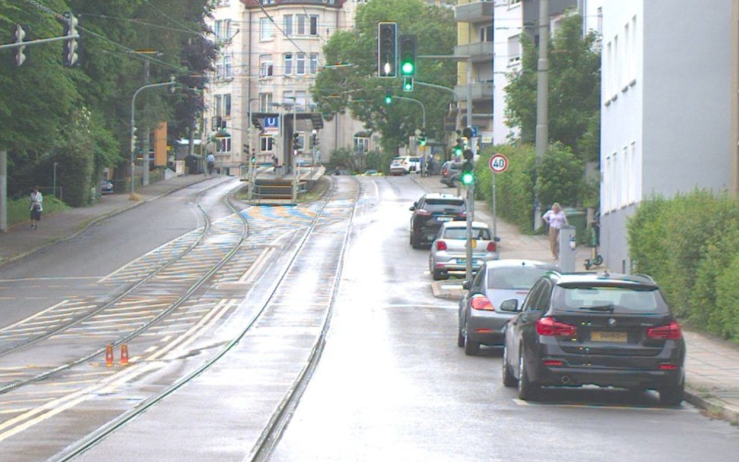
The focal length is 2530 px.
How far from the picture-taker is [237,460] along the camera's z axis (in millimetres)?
18511

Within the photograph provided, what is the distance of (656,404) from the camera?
2697 cm

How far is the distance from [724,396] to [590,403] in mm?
1866

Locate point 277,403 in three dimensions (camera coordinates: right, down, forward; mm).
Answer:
(-911, 1706, 25201)

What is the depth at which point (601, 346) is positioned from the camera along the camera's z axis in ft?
89.0

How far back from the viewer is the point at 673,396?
2818 centimetres

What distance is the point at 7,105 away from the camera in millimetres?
77306

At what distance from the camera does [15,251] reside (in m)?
72.3

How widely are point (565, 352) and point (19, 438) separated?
854cm

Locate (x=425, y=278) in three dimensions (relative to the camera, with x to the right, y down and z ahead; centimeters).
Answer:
(137, 113, 6175)

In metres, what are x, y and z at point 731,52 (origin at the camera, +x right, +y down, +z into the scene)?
(8.32, -4.07, 58.70)

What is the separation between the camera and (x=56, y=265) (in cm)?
6753

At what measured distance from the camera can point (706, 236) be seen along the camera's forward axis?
46.3 meters

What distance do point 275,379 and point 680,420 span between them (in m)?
6.69

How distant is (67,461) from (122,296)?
3645 centimetres

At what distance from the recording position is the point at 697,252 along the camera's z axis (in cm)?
4684
